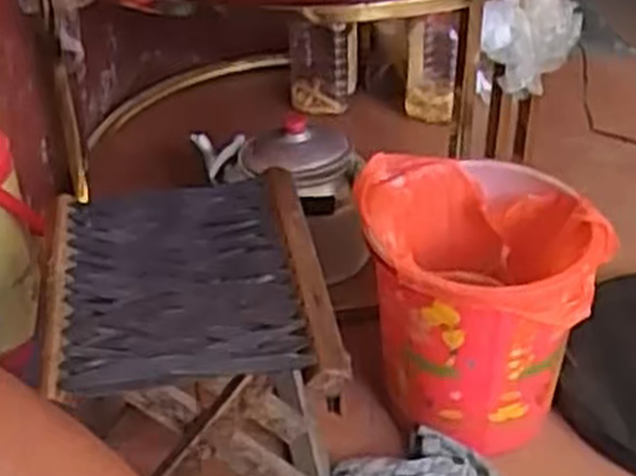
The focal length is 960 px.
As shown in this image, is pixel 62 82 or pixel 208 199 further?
pixel 62 82

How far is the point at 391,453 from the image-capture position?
108.7 cm

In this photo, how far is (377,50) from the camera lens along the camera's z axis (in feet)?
5.699

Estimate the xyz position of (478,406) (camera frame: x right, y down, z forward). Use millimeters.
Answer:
(171, 179, 1032)

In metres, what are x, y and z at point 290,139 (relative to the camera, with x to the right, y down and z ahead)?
(-0.037, -0.133, 1.283)

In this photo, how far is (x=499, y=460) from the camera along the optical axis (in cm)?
107.7

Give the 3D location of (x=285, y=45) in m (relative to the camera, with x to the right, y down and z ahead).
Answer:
(-0.056, -0.339, 1.668)

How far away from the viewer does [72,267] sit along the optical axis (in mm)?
871

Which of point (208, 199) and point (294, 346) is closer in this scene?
point (294, 346)

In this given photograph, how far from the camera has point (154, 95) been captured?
1.684m

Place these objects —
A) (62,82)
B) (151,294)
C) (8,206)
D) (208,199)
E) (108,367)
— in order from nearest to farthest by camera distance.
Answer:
(108,367), (151,294), (208,199), (8,206), (62,82)

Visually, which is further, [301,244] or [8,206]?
[8,206]

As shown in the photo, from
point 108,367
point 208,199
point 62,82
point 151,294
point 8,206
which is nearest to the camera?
point 108,367

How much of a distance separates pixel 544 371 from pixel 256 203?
1.177 ft

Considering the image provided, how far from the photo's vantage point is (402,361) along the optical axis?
104.2 centimetres

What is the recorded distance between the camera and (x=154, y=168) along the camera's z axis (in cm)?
141.6

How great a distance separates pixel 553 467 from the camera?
109.4 centimetres

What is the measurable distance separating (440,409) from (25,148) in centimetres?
69.0

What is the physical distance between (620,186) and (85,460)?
1323mm

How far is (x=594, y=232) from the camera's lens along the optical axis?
100.0 centimetres

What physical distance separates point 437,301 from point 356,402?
0.733 ft

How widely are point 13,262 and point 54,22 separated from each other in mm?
357

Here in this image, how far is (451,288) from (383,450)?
276 millimetres
